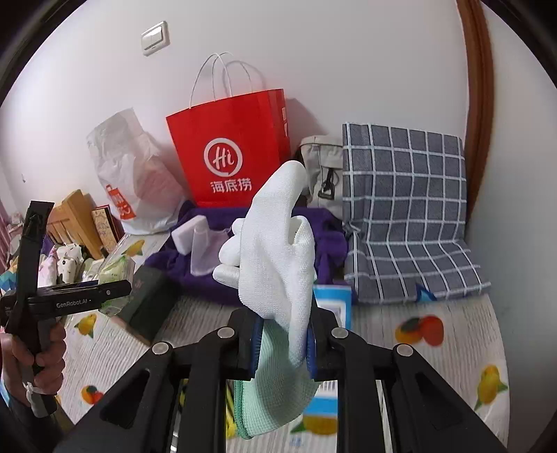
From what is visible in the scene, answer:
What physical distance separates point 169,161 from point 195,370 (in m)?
0.638

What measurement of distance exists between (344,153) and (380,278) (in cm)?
20.7

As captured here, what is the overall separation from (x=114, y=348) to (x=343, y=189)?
0.502 meters

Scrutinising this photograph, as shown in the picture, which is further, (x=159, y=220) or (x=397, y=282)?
(x=159, y=220)

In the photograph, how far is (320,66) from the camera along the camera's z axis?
1.152ft

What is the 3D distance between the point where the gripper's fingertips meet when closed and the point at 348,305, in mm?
141

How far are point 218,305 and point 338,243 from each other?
0.222 m

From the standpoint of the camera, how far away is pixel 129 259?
0.240 m

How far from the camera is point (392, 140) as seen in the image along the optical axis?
30.3 cm

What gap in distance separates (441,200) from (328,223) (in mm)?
230

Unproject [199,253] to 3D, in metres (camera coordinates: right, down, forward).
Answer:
(-0.160, 0.032, 0.393)

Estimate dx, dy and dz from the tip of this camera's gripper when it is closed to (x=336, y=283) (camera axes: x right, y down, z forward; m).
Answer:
(0.076, 0.032, 0.173)

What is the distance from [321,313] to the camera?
0.092 m

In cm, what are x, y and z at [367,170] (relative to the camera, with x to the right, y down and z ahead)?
(13.5, -10.7, 31.5)

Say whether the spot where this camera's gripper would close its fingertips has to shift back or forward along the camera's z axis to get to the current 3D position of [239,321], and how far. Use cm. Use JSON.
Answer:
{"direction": "back", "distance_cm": 4.4}

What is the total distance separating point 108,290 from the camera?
0.167 m

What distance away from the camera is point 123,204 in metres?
0.403

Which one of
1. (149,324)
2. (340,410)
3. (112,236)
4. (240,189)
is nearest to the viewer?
(340,410)

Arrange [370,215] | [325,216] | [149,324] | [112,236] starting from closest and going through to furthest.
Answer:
[149,324], [370,215], [325,216], [112,236]

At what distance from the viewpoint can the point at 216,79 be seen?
38.9 centimetres

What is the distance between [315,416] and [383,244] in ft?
1.002

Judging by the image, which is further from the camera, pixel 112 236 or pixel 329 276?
pixel 112 236

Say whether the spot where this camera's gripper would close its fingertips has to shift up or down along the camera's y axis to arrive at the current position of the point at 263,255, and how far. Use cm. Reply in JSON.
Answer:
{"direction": "up", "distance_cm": 2.8}

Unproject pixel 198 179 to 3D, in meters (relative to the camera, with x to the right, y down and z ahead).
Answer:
(-0.190, -0.130, 0.443)

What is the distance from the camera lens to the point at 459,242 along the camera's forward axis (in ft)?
1.064

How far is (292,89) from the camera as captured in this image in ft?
1.299
